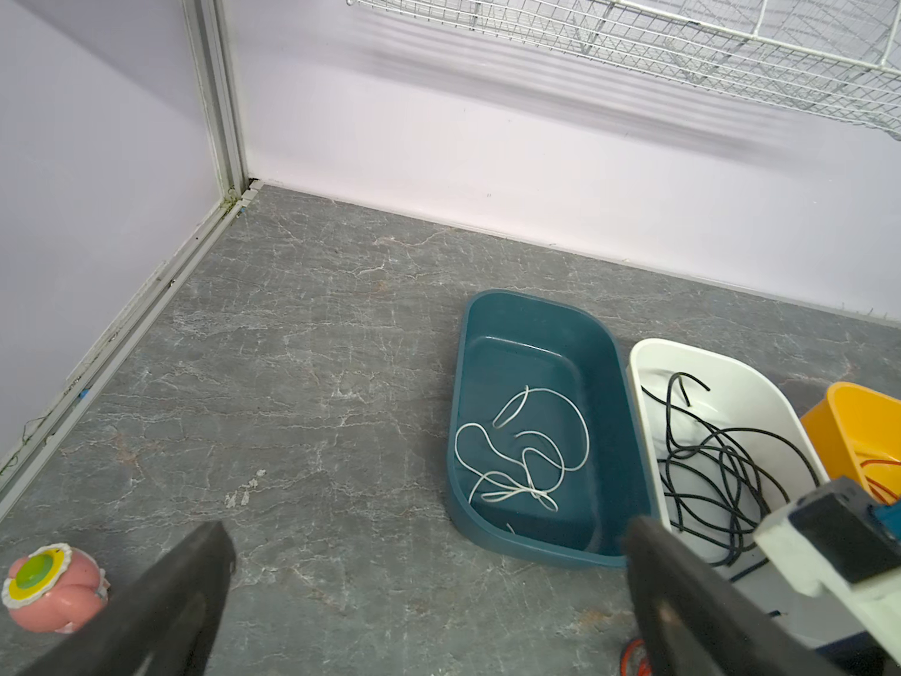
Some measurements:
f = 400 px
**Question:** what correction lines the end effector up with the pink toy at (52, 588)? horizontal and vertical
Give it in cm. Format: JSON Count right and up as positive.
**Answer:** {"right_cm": -20.7, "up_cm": -14.1}

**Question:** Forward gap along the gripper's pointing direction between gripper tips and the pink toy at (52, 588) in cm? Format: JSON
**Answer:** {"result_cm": 7.9}

